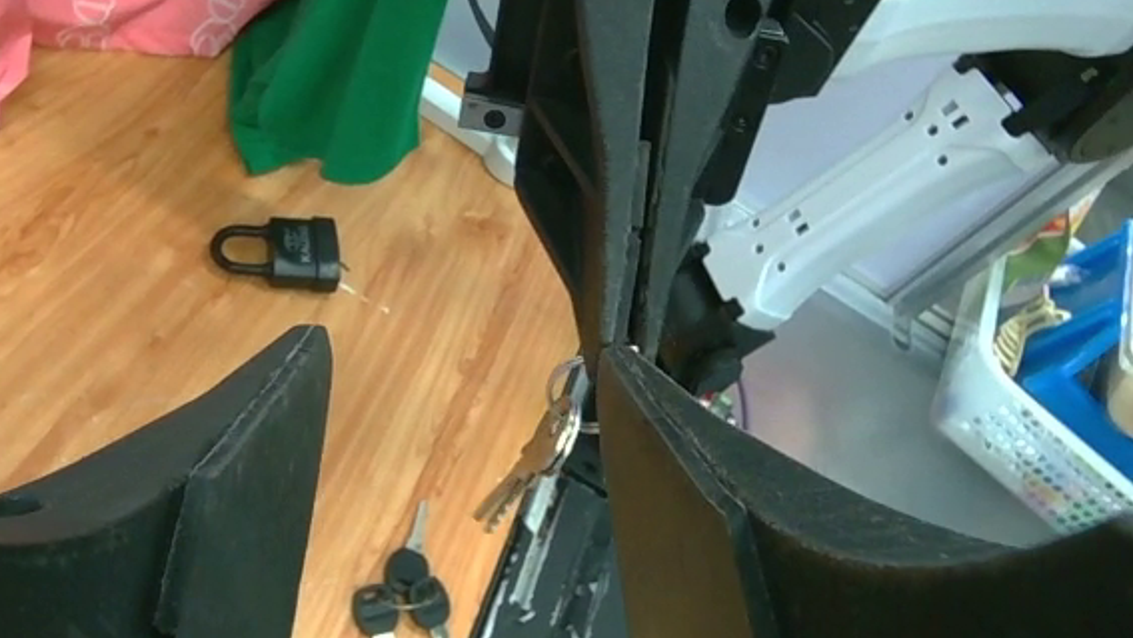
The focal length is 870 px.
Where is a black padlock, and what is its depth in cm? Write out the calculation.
Location: (298, 269)
Endpoints: (212, 255), (338, 255)
Apparent size = 338 - 212 = 126 px
Physical size ~ 8.7 cm
Distance from the camera = focal length * physical size / apparent size = 870 * 8.7 / 126 = 60.1 cm
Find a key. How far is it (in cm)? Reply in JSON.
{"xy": [376, 605], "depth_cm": 50.1}
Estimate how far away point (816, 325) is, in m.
0.833
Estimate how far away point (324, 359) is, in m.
0.148
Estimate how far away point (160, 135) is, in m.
0.657
